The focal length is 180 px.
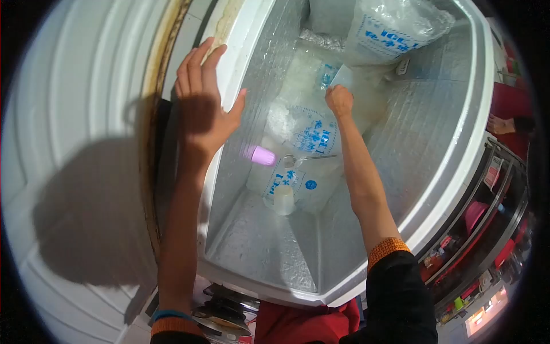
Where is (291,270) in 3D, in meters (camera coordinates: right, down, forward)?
(0.071, 0.340, 0.550)

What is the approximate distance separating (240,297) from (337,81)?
1.290 meters

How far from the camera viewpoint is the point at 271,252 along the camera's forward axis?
591 mm

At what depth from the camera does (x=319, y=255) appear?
626 mm

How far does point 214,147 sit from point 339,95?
0.416m

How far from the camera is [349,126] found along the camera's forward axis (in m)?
0.411

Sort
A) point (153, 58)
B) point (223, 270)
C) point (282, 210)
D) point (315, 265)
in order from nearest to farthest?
point (153, 58) → point (223, 270) → point (315, 265) → point (282, 210)

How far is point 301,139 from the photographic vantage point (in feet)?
2.130

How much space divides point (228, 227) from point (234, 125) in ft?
1.526

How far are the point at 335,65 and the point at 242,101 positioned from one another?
558 mm

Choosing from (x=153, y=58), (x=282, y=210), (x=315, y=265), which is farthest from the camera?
(x=282, y=210)

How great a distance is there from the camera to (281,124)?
0.632 metres

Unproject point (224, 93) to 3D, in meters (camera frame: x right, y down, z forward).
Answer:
(-0.076, -0.128, 0.260)

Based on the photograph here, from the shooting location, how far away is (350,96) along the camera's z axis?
49.5 cm

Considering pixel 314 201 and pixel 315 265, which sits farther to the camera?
pixel 314 201

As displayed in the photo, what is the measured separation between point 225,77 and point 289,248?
606 mm

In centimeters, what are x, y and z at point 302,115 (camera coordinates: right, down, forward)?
(12.0, -22.1, 64.8)

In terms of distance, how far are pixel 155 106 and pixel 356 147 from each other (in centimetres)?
40.5

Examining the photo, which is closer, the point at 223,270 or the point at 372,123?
the point at 223,270

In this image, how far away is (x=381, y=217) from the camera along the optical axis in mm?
261

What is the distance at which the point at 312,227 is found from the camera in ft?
2.596

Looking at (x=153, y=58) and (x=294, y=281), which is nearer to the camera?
(x=153, y=58)

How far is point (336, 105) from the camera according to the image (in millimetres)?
467
